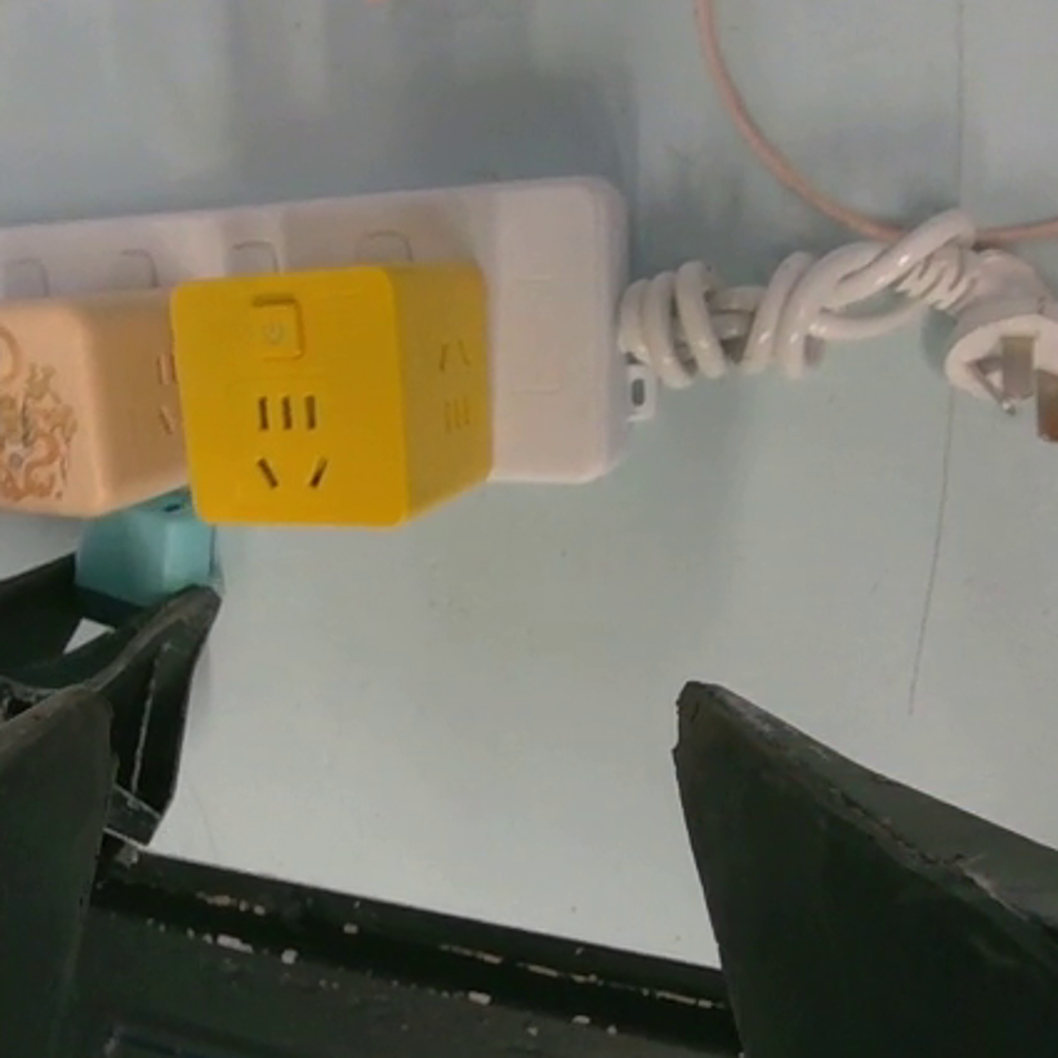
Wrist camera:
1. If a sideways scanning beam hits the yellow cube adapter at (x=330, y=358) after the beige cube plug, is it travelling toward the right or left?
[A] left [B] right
[B] right
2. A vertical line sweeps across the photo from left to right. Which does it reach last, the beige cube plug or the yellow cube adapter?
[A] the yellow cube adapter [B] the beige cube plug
[A] the yellow cube adapter
